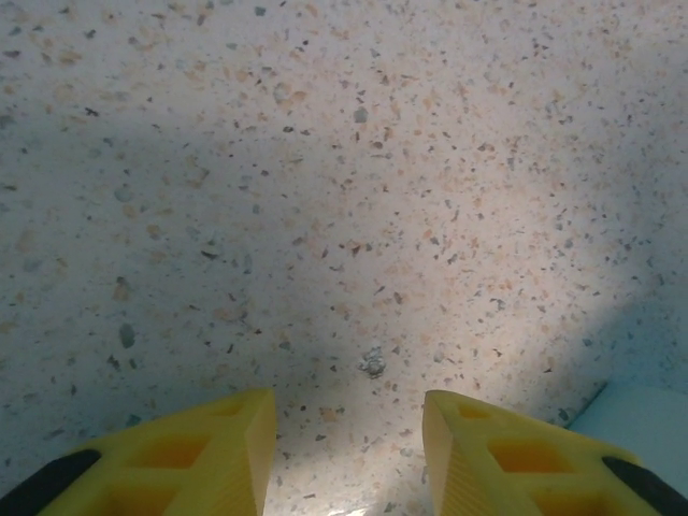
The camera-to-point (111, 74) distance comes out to 101mm.
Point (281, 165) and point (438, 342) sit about 69mm from each other.
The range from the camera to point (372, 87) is 124mm.
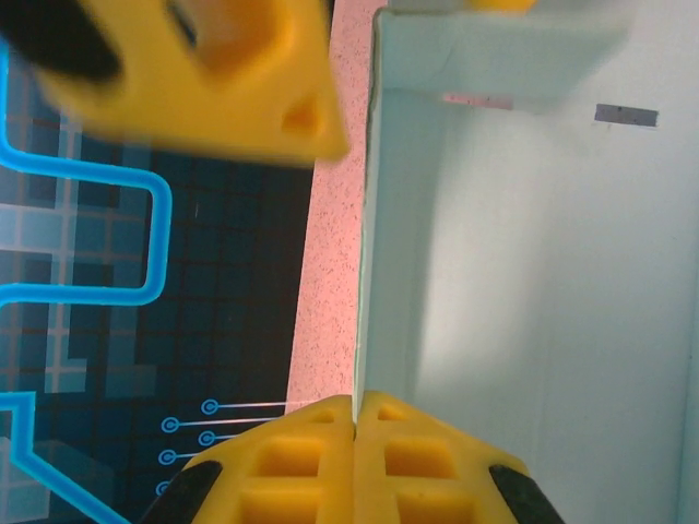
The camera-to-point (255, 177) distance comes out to 446mm.
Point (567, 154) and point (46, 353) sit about 459mm from each other.
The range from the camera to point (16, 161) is 367mm.
